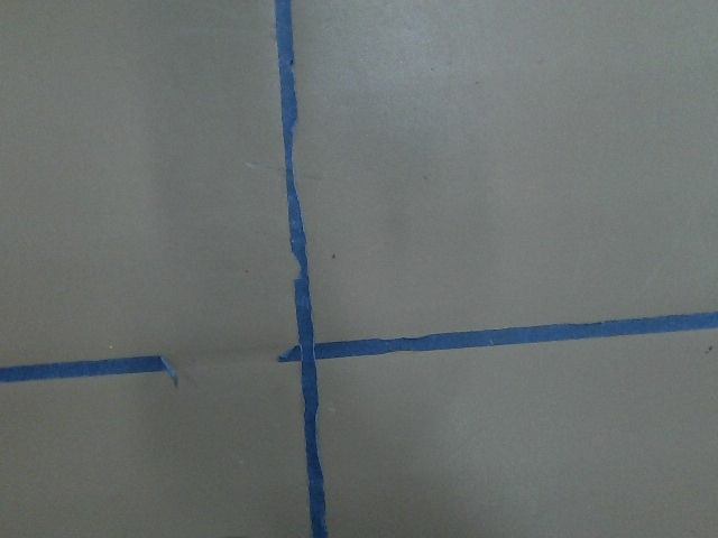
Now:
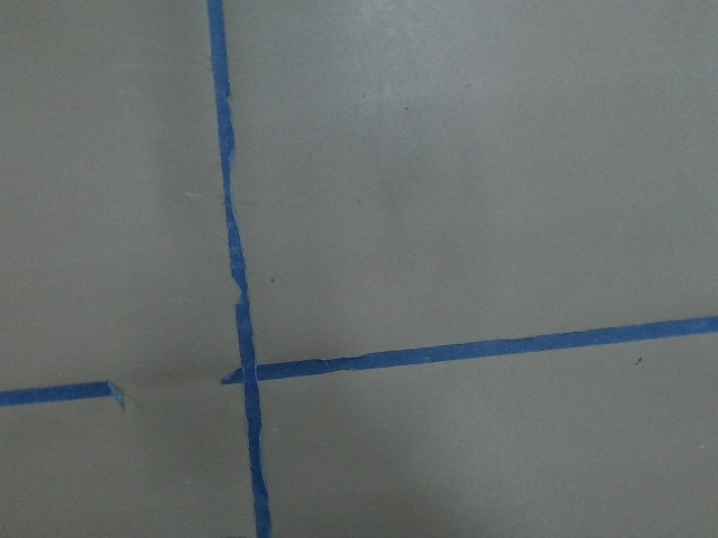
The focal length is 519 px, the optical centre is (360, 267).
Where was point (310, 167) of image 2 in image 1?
[375, 141]
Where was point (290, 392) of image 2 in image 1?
[348, 372]
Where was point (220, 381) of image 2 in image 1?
[277, 359]
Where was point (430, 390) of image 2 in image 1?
[492, 374]
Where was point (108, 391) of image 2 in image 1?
[161, 366]
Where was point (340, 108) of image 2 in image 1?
[408, 80]
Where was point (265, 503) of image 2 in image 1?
[319, 485]
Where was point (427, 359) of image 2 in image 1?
[491, 342]
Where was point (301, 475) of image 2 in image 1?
[357, 457]
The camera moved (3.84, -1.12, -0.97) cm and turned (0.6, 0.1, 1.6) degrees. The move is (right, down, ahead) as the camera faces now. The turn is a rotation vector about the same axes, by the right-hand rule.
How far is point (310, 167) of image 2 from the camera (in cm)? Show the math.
Same point in image 1: (375, 141)
Lens distortion: small
Without the rotation = (375, 141) rotated by (-0.6, -0.1, -1.6) degrees = (371, 146)
Shift in x = 371 − 310 = 61 px
Pixels from centre = 371 − 360 = 11 px
Depth = (focal length × move right − pixels from centre × move ahead) ÷ shift = (519 × 3.84 − 11 × (-0.97)) ÷ 61 = (1992.96 − (-10.67)) ÷ 61 = 2003.63 ÷ 61 = 32.8 cm
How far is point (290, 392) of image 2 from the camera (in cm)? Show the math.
Same point in image 1: (348, 372)
Lens distortion: small
Without the rotation = (348, 372) rotated by (-0.6, -0.1, -1.6) degrees = (350, 378)
Shift in x = 350 − 290 = 60 px
Pixels from centre = 350 − 360 = -10 px
Depth = (focal length × move right − pixels from centre × move ahead) ÷ shift = (519 × 3.84 − (-10) × (-0.97)) ÷ 60 = (1992.96 − 9.7) ÷ 60 = 1983.26 ÷ 60 = 33.1 cm
